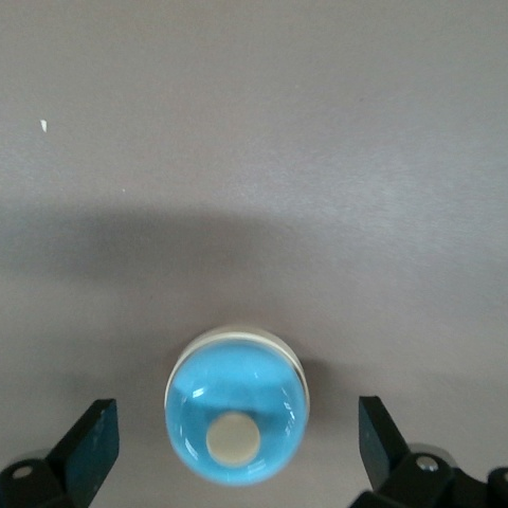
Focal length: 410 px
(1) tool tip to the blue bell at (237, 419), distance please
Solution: 1.2 centimetres
